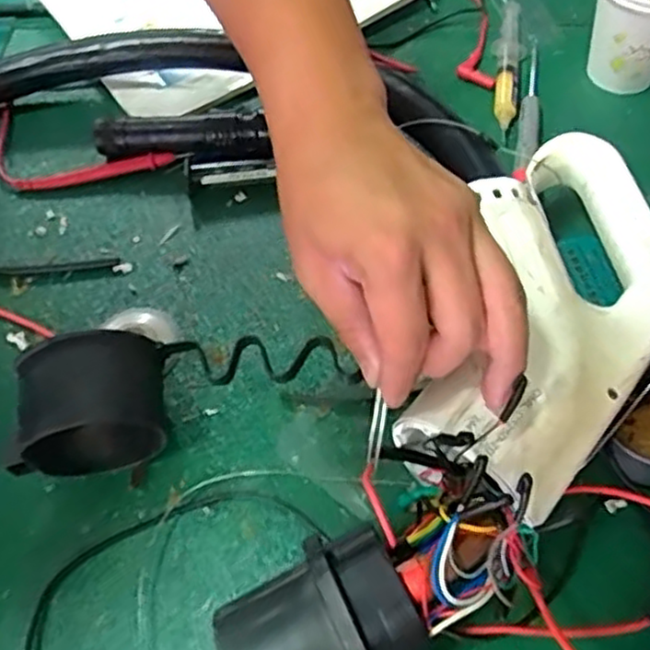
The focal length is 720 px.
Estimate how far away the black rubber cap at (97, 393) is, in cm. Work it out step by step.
Edge pixels: (16, 407), (165, 406)
True size ≈ 7.7 cm
Apparent size = √((165 − 16)² + (407 − 406)²) = 149 px
Distance = focal length × true size ÷ apparent size = 720 × 7.7 ÷ 149 = 37.2 cm
